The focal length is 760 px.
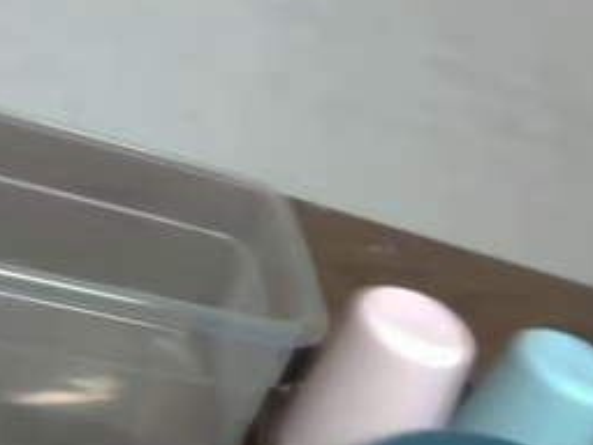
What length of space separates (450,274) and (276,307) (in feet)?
1.05

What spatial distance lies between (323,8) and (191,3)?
97mm

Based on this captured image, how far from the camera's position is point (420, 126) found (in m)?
0.62

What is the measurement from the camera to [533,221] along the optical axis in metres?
0.67

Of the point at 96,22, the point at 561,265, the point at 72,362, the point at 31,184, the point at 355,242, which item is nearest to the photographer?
the point at 72,362

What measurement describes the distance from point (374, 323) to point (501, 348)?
0.781 feet

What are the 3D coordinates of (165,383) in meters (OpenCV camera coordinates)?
(-0.050, 0.061, 0.281)

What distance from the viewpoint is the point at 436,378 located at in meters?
0.33

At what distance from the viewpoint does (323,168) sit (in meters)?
0.63

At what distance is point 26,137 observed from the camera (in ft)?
1.16

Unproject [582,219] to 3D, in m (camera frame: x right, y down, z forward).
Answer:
(0.249, -0.002, 0.674)

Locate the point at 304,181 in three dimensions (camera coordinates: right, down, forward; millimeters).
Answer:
(6, -33, 633)

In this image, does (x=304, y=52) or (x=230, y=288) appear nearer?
(x=230, y=288)

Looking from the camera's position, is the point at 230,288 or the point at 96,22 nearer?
the point at 230,288

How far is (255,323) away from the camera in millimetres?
268

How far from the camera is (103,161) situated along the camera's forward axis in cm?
36.3

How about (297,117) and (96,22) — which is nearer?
(96,22)

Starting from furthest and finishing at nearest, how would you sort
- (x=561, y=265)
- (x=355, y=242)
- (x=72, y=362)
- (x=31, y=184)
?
(x=561, y=265)
(x=355, y=242)
(x=31, y=184)
(x=72, y=362)

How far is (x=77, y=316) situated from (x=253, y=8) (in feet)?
1.22

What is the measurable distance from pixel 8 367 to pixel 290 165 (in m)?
0.39

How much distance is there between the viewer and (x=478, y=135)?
2.068ft

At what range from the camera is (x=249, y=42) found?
580mm

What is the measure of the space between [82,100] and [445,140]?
0.959 ft
